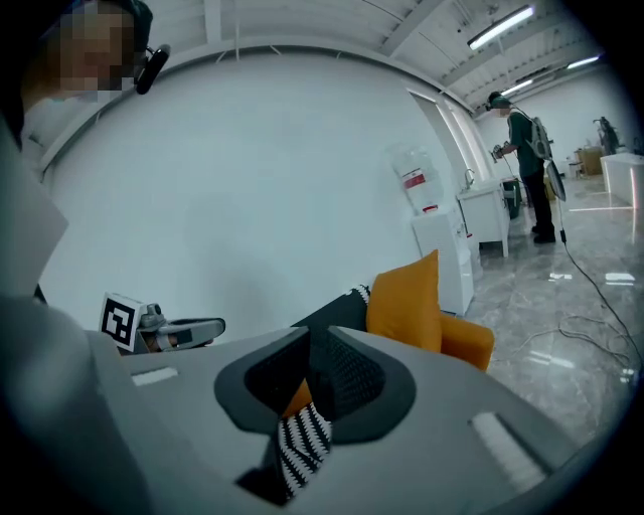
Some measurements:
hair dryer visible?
no
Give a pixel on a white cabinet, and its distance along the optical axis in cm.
(443, 250), 94.1 cm
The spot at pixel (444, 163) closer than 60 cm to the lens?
no
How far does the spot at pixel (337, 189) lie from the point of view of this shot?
87.8 cm
